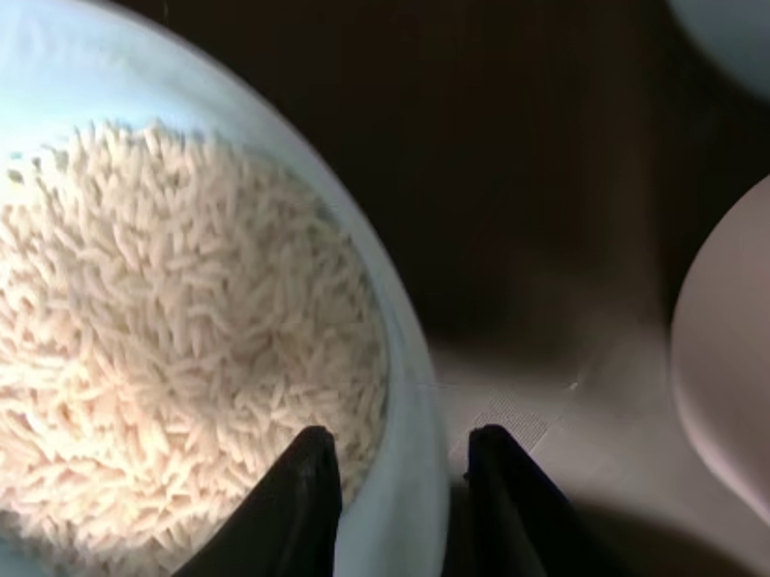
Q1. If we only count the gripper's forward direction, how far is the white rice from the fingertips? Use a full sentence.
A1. In the gripper's forward direction, the gap from the tips to the white rice measures 1.0 inches.

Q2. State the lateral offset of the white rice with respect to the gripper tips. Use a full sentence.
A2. Seen from the wrist camera, the white rice is offset from the fingertips by 1.7 inches left.

